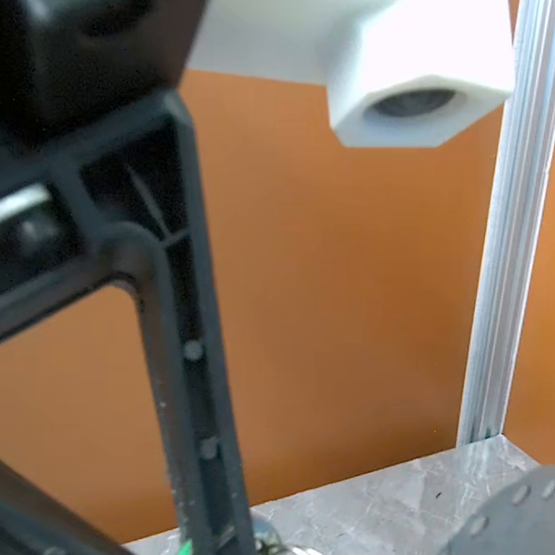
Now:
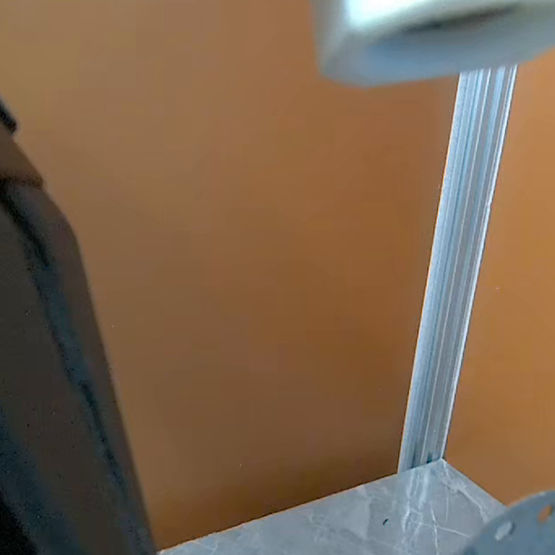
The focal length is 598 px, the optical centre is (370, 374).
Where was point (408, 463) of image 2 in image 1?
[466, 438]
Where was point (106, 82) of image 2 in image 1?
hidden
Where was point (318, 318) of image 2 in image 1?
[370, 292]
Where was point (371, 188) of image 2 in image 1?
[421, 159]
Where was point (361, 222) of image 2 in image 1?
[412, 195]
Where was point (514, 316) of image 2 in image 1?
out of view
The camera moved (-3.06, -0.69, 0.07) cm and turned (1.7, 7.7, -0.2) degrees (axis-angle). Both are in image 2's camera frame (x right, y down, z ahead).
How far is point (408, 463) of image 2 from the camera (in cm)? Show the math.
In image 1: (466, 438)
Lens distortion: small, but non-square pixels can throw off triangulation
Depth: about 80.1 cm
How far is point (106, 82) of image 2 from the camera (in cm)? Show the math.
In image 1: hidden, so can't triangulate
Depth: about 44.0 cm
